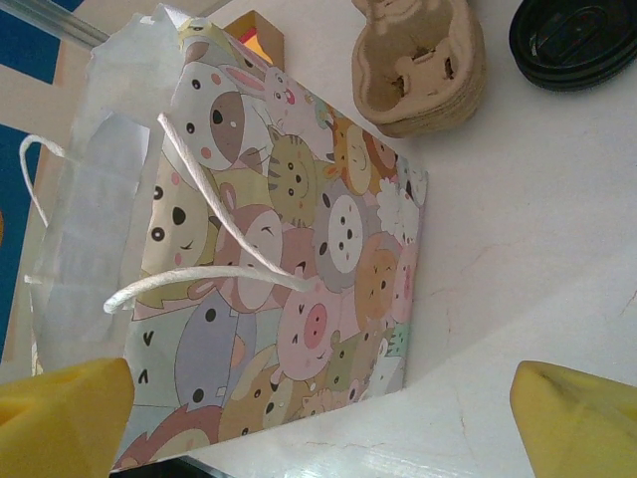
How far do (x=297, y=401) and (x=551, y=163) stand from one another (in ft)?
0.870

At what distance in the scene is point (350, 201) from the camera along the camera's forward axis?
0.813 ft

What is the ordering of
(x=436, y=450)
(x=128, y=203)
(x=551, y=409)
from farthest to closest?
1. (x=436, y=450)
2. (x=128, y=203)
3. (x=551, y=409)

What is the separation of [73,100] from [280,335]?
0.820 meters

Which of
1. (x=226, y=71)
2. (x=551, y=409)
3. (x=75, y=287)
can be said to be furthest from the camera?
(x=75, y=287)

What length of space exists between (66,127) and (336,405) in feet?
2.590

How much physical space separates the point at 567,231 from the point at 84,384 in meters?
0.324

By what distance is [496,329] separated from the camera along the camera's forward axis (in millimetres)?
315

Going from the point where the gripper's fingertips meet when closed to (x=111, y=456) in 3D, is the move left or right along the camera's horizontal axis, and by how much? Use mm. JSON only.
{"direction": "left", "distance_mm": 47}

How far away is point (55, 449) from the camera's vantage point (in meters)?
0.069

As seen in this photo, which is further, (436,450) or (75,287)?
(436,450)

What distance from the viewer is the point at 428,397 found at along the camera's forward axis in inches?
13.35

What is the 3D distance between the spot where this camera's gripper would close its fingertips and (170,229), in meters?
0.074

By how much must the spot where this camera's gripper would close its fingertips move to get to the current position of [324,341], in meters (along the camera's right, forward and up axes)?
(0.004, 0.136, -0.026)

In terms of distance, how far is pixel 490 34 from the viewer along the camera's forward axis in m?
0.358

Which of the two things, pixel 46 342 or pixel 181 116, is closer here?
pixel 181 116

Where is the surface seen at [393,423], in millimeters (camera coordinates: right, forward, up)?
(70, 354, -168)

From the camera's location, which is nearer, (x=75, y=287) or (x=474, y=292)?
(x=75, y=287)

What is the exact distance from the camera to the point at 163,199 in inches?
5.16

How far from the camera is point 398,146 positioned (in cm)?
39.9

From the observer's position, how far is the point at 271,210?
0.178 meters

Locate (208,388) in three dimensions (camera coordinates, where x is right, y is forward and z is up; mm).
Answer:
(-45, 161, -62)

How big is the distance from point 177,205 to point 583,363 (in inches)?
11.61

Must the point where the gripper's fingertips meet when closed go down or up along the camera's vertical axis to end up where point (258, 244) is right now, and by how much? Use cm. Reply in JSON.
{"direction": "up", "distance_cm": 3.1}

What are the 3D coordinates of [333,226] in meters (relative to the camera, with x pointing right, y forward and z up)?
(0.010, 0.229, 0.007)

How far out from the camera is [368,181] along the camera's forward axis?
0.271 metres

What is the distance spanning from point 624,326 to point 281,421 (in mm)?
240
